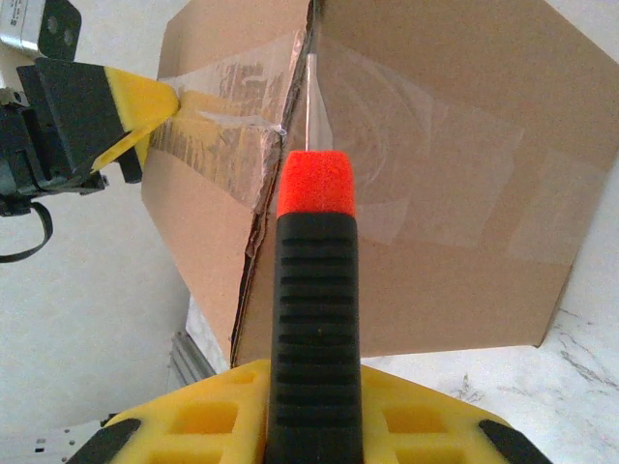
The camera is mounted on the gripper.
The real-world distance between the point at (370, 198) and the knife at (314, 320) is approximately 57 mm.
The picture puts the point at (372, 50) at a depth of 95 mm.
From the lens, the knife at (314, 320) is about 60 mm away.
In the depth comparison of the point at (483, 240) and the box at (435, 193), the closer one is the box at (435, 193).
